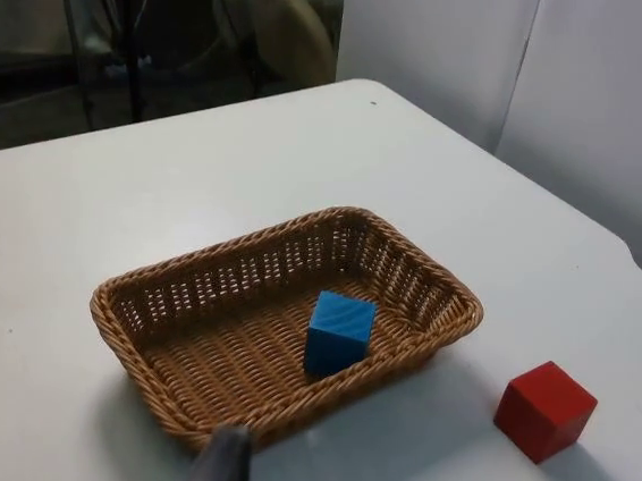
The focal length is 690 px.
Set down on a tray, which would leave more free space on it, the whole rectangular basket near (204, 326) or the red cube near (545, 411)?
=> the red cube
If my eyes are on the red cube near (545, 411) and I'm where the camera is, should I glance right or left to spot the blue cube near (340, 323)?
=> left
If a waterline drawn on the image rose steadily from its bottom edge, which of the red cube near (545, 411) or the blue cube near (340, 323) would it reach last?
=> the blue cube
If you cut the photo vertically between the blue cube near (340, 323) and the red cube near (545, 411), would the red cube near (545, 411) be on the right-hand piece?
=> yes
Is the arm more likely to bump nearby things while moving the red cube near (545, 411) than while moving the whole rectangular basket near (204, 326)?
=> no
